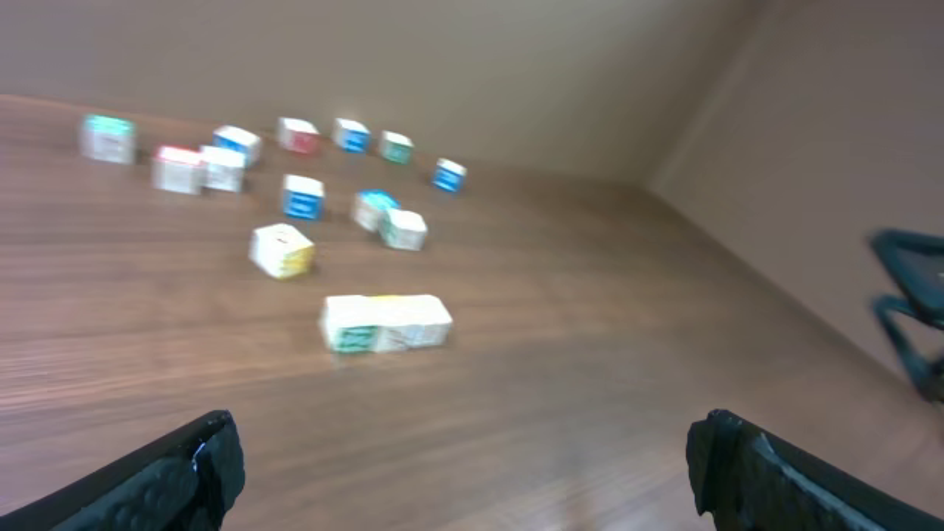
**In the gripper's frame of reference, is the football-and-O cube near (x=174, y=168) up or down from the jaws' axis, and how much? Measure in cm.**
3.4 down

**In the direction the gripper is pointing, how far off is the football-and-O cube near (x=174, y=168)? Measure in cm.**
34.1

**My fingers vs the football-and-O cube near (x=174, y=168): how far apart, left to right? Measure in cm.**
26.3 left

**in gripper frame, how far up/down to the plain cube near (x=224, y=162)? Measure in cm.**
3.6 down

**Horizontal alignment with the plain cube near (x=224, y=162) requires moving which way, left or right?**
left

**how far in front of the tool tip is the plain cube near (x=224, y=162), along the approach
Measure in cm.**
36.8

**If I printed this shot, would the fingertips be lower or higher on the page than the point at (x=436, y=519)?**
higher

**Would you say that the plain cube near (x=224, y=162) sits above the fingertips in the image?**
yes

